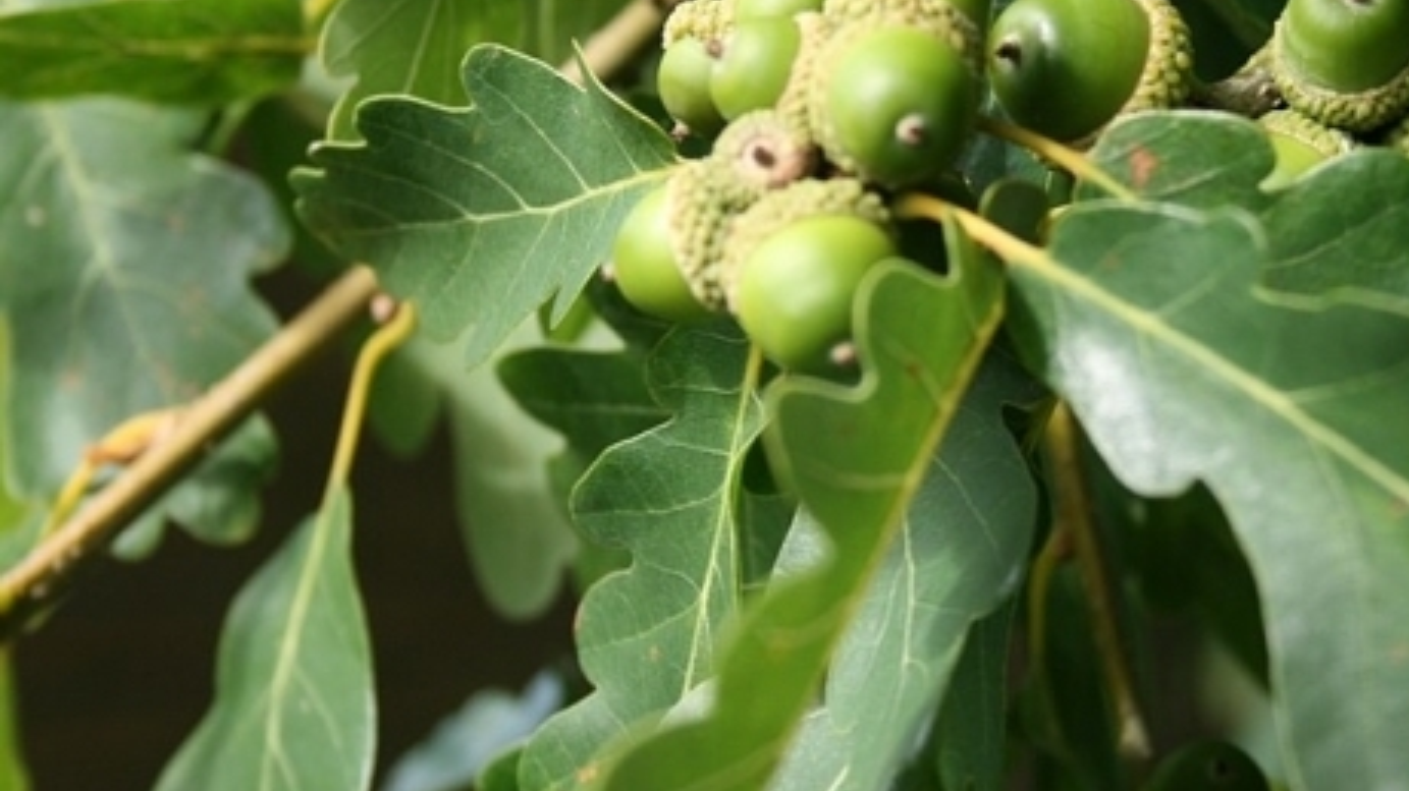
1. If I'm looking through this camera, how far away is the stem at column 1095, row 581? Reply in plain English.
The image puts the stem at column 1095, row 581 at a depth of 41cm.
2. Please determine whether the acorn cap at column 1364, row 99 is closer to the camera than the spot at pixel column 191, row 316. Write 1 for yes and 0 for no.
1
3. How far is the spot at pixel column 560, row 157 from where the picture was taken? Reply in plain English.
The distance from the camera to the spot at pixel column 560, row 157 is 33cm.
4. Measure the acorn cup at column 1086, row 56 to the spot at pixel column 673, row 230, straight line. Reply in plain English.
The actual distance between the acorn cup at column 1086, row 56 and the spot at pixel column 673, row 230 is close to 4cm.
